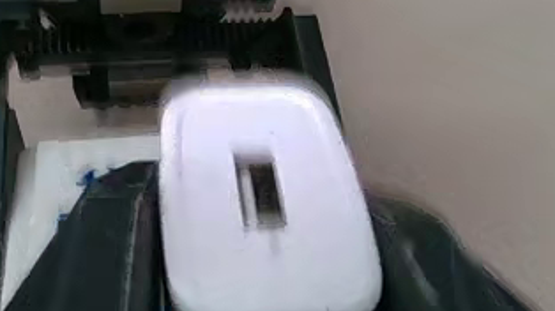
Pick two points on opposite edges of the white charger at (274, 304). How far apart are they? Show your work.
Real size ≈ 2.1 cm
Endpoints: (172, 307), (377, 302)
Apparent size = sqrt((377 - 172)^2 + (307 - 302)^2) = 205 px
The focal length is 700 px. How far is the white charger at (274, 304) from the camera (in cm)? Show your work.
Distance from the camera = focal length * real size / apparent size = 700 * 2.1 / 205 = 7.2 cm
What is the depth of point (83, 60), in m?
0.17
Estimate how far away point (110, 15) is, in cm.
16.3
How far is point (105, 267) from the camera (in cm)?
6.9
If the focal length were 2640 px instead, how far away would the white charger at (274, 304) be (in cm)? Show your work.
Distance from the camera = focal length * real size / apparent size = 2640 * 2.1 / 205 = 27.0 cm
